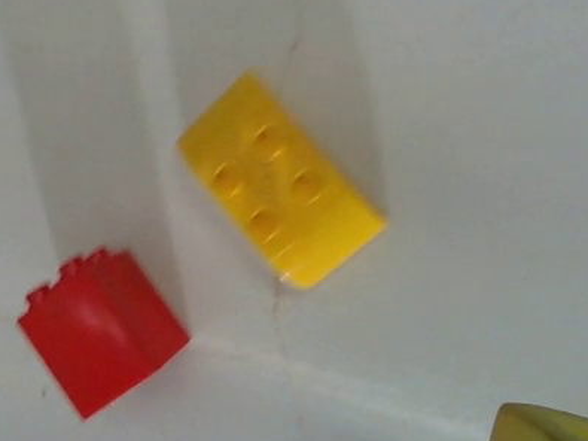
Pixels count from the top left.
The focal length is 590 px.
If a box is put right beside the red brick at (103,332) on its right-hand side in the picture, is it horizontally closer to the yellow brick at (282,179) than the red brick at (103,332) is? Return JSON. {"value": "yes"}
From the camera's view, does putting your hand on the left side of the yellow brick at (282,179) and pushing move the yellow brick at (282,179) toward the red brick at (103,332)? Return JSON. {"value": "no"}
